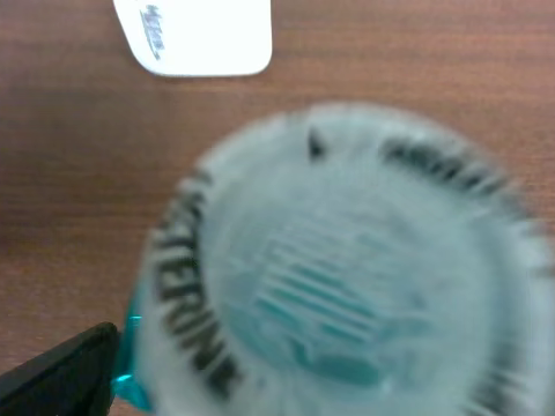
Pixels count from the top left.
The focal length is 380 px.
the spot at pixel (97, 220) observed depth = 22 centimeters
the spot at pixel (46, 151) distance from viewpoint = 24 centimeters
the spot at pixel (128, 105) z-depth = 25 centimeters
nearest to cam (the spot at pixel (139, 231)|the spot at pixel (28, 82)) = the spot at pixel (139, 231)
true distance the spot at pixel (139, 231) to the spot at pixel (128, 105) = 9 centimeters
